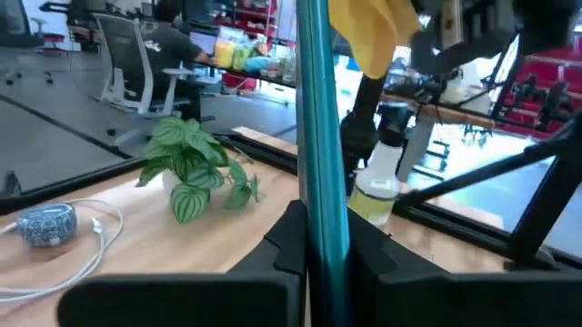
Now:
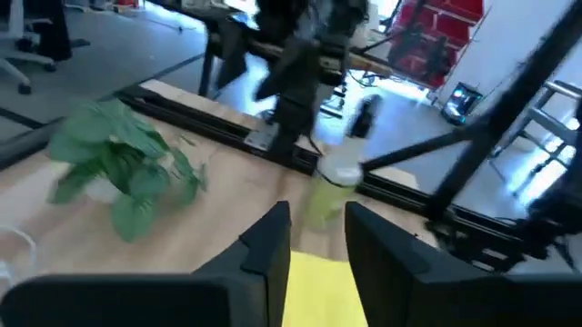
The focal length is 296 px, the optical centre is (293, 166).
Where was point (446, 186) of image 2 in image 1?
[531, 219]
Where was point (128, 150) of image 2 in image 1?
[194, 154]
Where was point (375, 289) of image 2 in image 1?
on the gripper
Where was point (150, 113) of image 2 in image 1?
[231, 147]
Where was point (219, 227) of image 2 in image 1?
[262, 232]
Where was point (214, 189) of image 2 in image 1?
[266, 202]
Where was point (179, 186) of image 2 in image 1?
[231, 189]
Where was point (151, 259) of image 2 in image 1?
[198, 244]
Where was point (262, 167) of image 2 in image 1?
hidden
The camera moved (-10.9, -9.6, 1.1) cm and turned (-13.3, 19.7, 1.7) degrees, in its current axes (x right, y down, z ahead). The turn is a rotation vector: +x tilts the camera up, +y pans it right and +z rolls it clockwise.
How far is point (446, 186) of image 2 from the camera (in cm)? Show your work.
In image 1: (531, 219)
Lens distortion: small
Corrected for the turn = (531, 219) rotated by (13.3, -19.7, -1.7) degrees = (394, 142)
Disparity in x = 394 - 446 = -52 px
Pixels from centre = 394 - 293 = 101 px
Depth = (focal length * move right - pixels from centre * move ahead) / disparity = (296 * (-10.9) - 101 * 1.1) / (-52) = (-3226.4 - 111.1) / (-52) = -3337.5 / (-52) = 64.2 cm
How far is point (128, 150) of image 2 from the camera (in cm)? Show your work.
In image 1: (194, 154)
Lens distortion: small
Corrected for the turn = (194, 154) rotated by (13.3, -19.7, -1.7) degrees = (50, 78)
Disparity in x = 50 - 128 = -78 px
Pixels from centre = 50 - 293 = -243 px
Depth = (focal length * move right - pixels from centre * move ahead) / disparity = (296 * (-10.9) - (-243) * 1.1) / (-78) = (-3226.4 - (-267.3)) / (-78) = -2959.1 / (-78) = 37.9 cm
